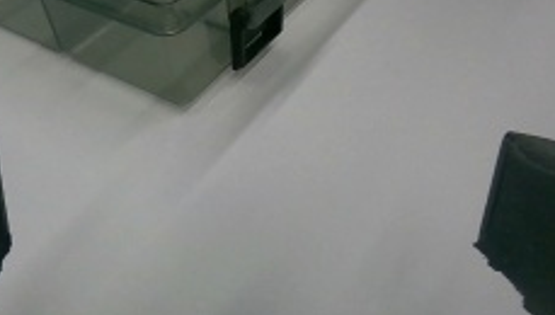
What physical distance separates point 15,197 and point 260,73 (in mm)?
97

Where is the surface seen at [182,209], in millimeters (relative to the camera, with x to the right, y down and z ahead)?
(-29, 16, 156)

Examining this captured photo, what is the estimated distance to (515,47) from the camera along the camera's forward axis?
0.678ft

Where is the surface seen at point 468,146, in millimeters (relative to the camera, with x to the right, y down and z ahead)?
(59, -3, 173)

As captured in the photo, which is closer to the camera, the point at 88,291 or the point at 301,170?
the point at 88,291

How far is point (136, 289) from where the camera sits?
0.451 feet

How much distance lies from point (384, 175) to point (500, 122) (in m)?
0.04

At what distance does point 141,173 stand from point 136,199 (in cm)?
1.1

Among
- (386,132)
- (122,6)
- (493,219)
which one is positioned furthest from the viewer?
(386,132)

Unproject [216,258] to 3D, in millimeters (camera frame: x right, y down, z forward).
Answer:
(-17, 28, 144)

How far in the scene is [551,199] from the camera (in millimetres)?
73

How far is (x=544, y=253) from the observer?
0.08 metres

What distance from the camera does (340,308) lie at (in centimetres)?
13.5

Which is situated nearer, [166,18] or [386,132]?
[166,18]

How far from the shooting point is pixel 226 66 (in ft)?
0.63

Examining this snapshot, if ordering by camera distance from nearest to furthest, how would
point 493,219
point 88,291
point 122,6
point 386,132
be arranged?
point 493,219, point 88,291, point 122,6, point 386,132

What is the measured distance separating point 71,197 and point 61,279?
30mm

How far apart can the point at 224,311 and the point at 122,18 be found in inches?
3.69

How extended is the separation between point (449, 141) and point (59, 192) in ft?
0.41

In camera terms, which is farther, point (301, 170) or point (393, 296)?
point (301, 170)

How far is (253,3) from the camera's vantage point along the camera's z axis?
6.85 inches

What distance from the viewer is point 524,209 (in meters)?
0.08

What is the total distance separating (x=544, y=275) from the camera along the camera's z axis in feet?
0.26
